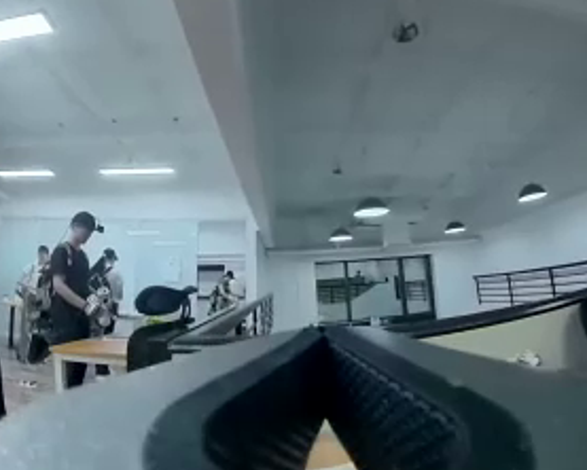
Distance of the spot at pixel (104,3) relative to the spot at pixel (363,85), in m? Just the number.
3.08
Could you estimate how far the spot at pixel (331,62) is from the camera, in m? Just the number.
3.25
Depth estimate for the spot at pixel (104,3), please. Answer in m. Just the number.
2.33
Which of the spot at pixel (363,85) and the spot at pixel (352,134) is at the front, depth-wise?
spot at pixel (363,85)
Of the spot at pixel (32,157) and the spot at pixel (558,22), which one is farther from the camera?
spot at pixel (32,157)
How far do you reckon the spot at pixel (558,22) is from the spot at pixel (331,62), in m? Just the number.
2.69
Find the depth of the spot at pixel (545,261). Answer in m. Just the number.
5.65
